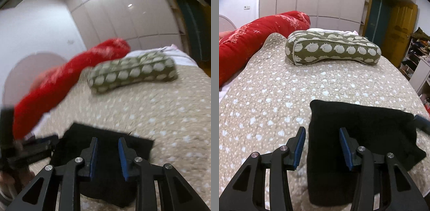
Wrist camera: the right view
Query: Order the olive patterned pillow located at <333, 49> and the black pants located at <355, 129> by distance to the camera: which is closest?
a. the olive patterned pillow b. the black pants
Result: b.
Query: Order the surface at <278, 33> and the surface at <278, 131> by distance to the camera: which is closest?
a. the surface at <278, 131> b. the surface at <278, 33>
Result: a.
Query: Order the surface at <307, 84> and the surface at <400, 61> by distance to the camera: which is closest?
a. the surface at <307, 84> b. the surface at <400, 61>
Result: a.
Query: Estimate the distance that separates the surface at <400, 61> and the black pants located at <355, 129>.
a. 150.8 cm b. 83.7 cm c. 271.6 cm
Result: c.
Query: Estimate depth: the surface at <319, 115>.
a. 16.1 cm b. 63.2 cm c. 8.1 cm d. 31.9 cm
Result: a.
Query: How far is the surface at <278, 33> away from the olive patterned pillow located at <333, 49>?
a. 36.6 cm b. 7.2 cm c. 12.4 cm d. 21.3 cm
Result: a.
